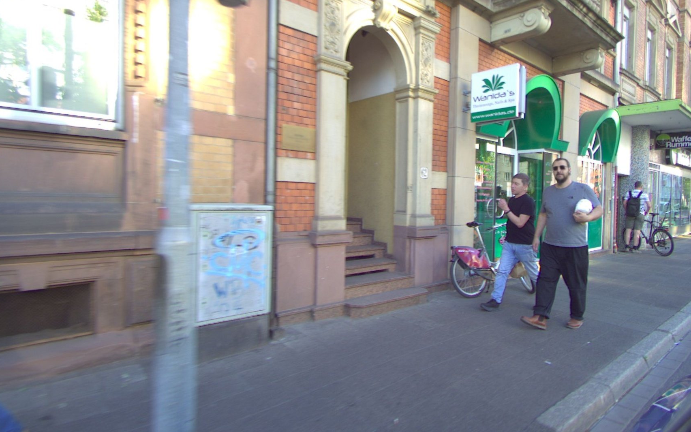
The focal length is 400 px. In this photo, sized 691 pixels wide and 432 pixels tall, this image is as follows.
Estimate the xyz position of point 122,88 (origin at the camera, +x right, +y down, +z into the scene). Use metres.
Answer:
(-1.92, -1.05, 3.43)

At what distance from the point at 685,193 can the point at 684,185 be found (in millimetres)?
310

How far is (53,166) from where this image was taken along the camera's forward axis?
10.1 feet

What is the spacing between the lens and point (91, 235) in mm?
3078

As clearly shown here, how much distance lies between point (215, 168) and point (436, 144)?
136 inches

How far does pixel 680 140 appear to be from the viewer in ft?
41.3

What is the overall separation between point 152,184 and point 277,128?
138 centimetres

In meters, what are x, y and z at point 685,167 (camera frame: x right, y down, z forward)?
(13.37, -1.84, 15.88)

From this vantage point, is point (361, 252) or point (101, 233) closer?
point (101, 233)

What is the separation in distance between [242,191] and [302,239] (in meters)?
0.83

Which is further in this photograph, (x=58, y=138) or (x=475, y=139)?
(x=475, y=139)

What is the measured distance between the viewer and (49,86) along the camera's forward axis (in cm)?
317

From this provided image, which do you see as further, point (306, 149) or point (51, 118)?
point (306, 149)

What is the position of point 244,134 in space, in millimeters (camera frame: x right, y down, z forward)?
(-1003, -777, 3978)

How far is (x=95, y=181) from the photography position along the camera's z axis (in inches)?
130

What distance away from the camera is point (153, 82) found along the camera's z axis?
3405mm

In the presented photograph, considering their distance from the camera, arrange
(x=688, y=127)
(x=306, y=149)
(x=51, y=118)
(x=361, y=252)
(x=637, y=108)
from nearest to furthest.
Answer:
(x=51, y=118) < (x=306, y=149) < (x=361, y=252) < (x=637, y=108) < (x=688, y=127)

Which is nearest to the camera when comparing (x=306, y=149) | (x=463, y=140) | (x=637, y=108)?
(x=306, y=149)

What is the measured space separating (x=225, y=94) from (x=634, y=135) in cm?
1311

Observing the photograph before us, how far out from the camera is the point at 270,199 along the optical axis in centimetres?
417

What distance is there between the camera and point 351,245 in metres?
5.86

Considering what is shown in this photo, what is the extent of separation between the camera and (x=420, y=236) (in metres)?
5.65

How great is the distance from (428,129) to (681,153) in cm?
1421
